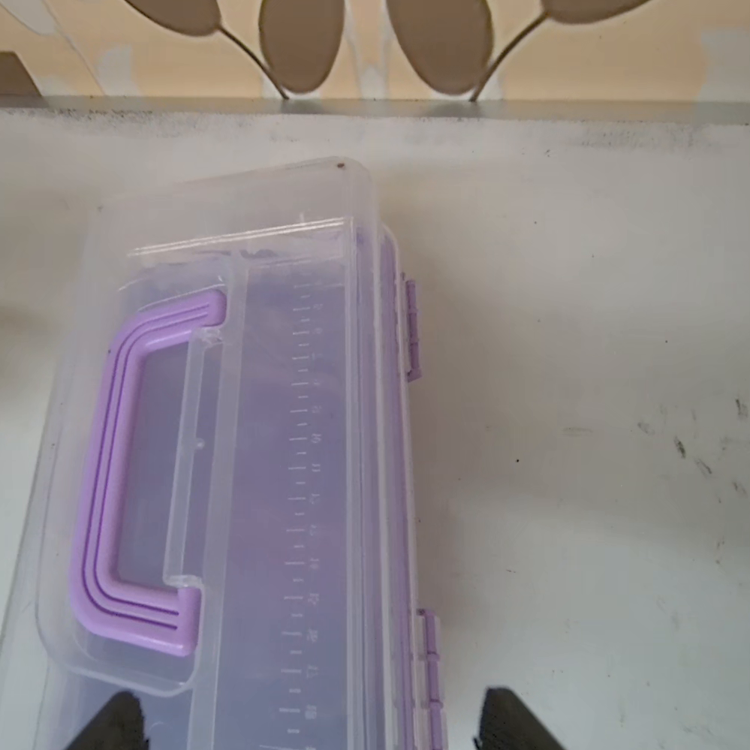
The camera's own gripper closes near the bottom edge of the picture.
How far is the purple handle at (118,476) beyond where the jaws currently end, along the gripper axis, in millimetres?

106 mm in the pointing direction.

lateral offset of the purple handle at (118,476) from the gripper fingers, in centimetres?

It comes to 7.2 cm left.

